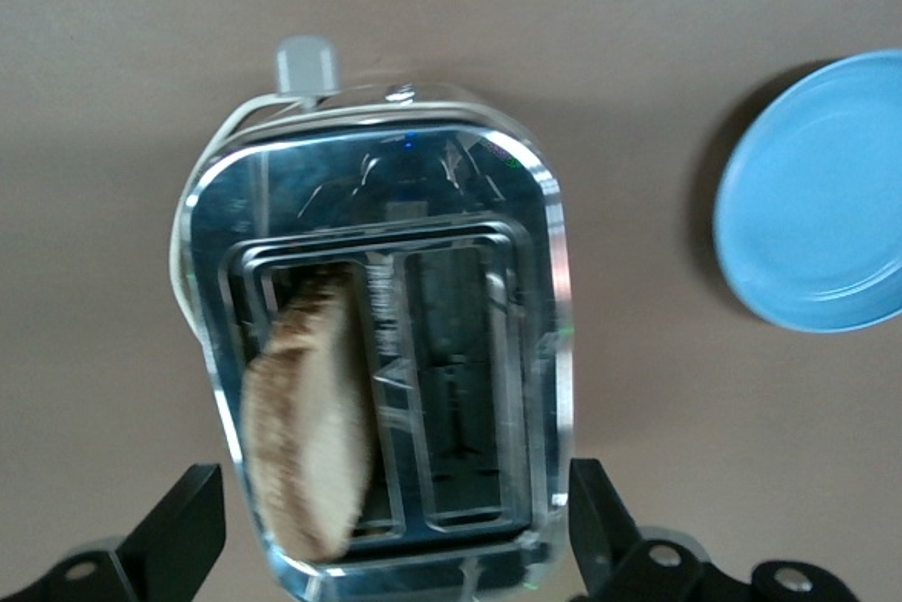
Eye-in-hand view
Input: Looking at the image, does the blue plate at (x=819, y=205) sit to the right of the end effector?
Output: yes
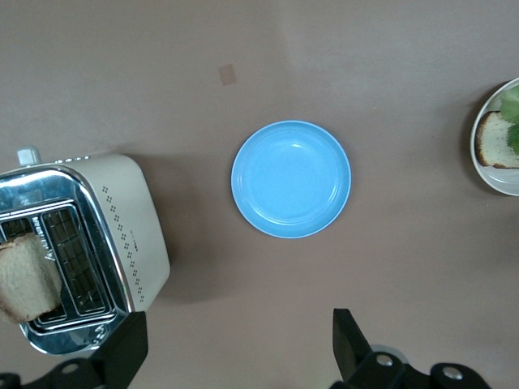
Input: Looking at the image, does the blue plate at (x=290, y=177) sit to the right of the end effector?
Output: yes
